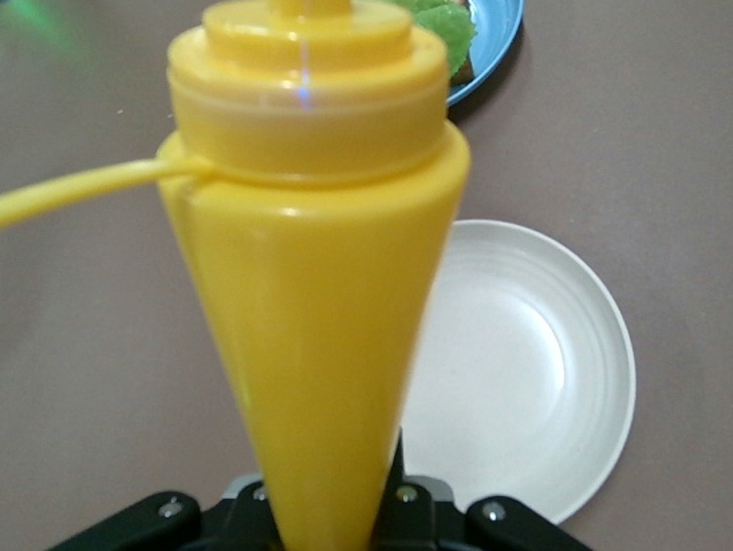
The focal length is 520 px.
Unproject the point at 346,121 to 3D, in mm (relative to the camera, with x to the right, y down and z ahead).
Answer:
(-3, -20, 67)

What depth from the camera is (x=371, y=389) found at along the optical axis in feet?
0.293

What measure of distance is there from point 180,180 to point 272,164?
0.014 meters

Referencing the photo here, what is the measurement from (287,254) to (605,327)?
0.280 metres

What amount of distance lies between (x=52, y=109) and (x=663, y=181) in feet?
2.088

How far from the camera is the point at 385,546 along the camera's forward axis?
0.093m

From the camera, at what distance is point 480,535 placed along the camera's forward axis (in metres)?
0.104

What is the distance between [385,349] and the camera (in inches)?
3.35

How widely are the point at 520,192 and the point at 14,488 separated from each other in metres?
0.489

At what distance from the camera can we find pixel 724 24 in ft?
1.142

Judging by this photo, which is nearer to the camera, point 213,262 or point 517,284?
point 213,262

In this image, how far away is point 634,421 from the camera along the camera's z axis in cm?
29.9

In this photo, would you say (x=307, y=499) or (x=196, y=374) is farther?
(x=196, y=374)

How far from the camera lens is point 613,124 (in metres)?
0.356

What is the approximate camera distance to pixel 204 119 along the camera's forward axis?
0.069 m

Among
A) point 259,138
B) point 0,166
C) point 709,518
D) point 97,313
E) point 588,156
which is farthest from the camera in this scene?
point 0,166

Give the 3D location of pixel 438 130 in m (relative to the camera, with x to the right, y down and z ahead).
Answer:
(0.011, -0.022, 0.080)

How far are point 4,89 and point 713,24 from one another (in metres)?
0.763

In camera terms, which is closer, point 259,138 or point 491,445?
point 259,138

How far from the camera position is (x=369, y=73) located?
0.069 m

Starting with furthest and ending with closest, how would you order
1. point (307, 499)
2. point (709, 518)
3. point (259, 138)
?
point (709, 518), point (307, 499), point (259, 138)

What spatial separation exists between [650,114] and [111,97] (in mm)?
535

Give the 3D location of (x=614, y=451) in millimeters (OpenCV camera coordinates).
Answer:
(135, 96, 277)
